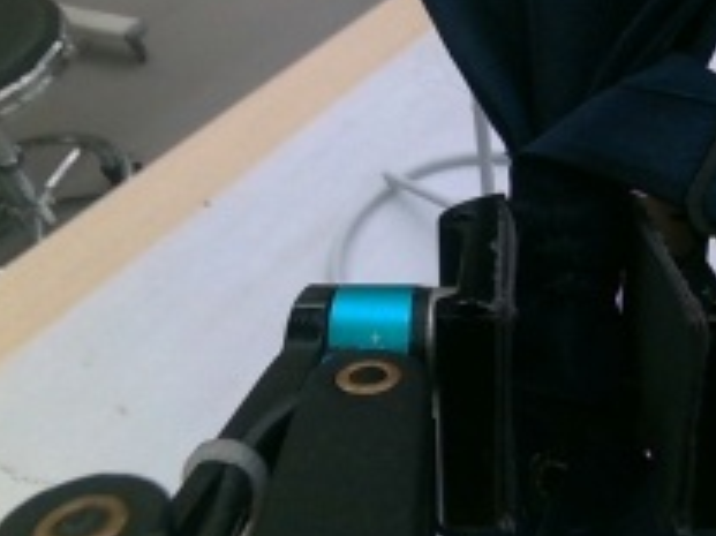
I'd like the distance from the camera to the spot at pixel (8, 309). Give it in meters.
0.403

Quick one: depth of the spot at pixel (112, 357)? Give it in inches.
13.6

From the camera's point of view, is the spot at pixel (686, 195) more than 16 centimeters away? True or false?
false

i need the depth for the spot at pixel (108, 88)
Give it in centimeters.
171.5

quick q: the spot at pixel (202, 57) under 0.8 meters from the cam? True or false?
false

